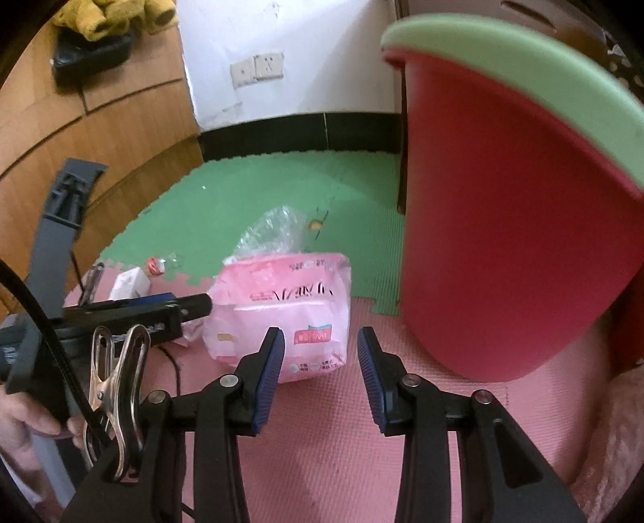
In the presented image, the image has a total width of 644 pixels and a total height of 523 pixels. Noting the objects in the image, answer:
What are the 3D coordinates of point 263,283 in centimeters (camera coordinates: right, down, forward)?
(-5.4, 1.2, 22.3)

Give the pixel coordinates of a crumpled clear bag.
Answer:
(273, 229)

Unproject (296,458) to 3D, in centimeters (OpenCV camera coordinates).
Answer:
(-2.2, 16.2, 16.9)

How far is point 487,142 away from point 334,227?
1.062 ft

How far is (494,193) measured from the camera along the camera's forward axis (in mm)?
89

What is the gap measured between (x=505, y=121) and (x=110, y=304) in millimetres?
267

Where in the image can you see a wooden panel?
[100, 133]

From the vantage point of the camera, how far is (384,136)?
0.623 metres

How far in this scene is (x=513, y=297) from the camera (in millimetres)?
109

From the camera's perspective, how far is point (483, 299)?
127mm

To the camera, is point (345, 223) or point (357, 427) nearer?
point (357, 427)

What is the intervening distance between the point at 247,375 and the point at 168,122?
822 millimetres

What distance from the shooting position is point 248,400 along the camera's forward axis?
7.0cm

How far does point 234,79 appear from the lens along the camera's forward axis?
22.35 inches

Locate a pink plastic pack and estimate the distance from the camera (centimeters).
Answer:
(281, 305), 20.8 centimeters

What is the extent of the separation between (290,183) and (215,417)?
0.539 meters

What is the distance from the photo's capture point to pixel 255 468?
161 mm

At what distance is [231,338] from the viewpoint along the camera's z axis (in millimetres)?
212

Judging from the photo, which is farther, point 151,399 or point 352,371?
point 352,371

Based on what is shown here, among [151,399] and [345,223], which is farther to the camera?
[345,223]
